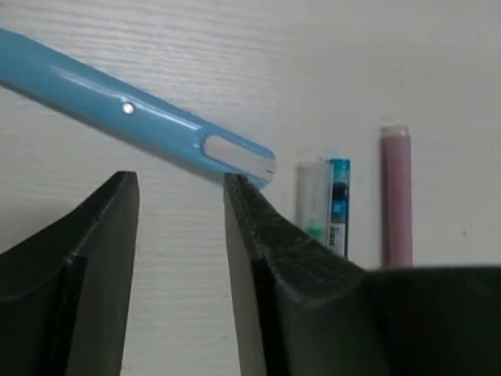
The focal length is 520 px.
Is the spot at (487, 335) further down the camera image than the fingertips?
Yes.
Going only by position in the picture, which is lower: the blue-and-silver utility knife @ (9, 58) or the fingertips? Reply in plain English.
In the picture, the fingertips appear lower than the blue-and-silver utility knife @ (9, 58).
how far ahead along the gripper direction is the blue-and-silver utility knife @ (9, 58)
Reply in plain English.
The fingertips would draw even with the blue-and-silver utility knife after a forward move of 5.2 cm.
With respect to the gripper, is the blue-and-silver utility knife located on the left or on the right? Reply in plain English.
For alignment with the blue-and-silver utility knife, the direction of travel is left.
